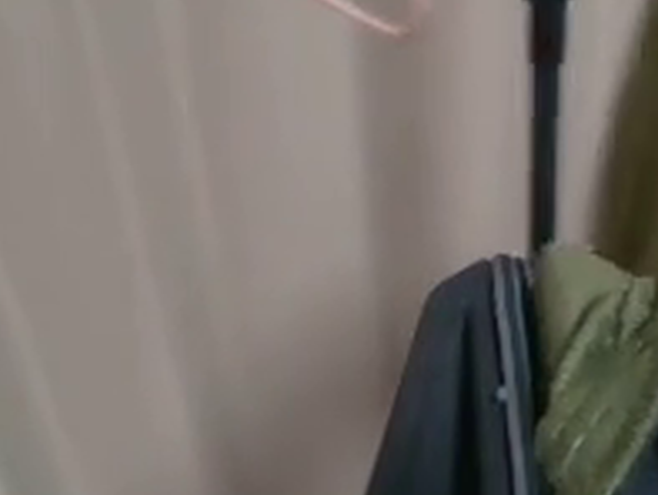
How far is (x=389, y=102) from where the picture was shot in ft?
3.365

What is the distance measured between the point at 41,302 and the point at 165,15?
0.251 meters

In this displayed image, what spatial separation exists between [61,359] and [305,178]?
0.266 metres

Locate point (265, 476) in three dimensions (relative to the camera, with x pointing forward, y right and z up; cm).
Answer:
(114.0, -6.6, -24.0)

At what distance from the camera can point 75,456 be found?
98.9 cm

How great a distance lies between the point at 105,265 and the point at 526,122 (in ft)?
1.547

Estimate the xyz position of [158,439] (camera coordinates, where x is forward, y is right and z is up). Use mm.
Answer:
(1023, -157, -179)

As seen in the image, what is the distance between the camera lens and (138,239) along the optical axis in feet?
3.045

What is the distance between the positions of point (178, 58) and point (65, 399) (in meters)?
0.309

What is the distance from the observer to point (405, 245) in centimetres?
111.3

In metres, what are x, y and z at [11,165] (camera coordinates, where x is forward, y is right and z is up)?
(0.852, -0.235, 0.060)

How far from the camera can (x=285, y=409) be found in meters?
1.114

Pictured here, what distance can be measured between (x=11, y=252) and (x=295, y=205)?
0.847 feet

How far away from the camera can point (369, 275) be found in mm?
1101

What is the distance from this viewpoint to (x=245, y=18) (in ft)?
2.999

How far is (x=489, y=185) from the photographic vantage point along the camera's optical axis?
1145 mm

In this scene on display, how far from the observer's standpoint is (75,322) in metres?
0.934
